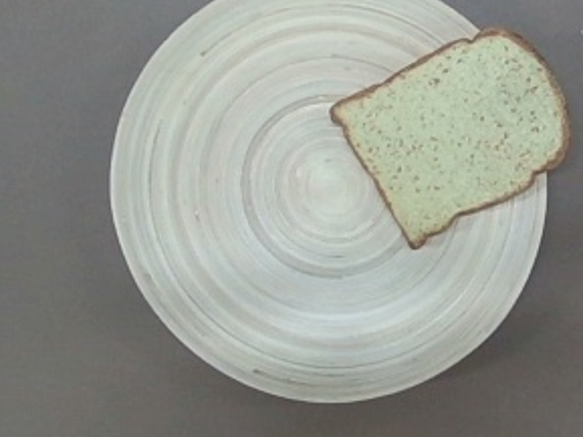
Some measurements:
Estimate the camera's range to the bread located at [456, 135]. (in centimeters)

About 52.2cm.

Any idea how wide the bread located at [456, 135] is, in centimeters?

About 14.2cm.

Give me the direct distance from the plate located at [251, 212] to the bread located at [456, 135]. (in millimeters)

About 160mm.

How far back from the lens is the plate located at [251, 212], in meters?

About 0.564m.

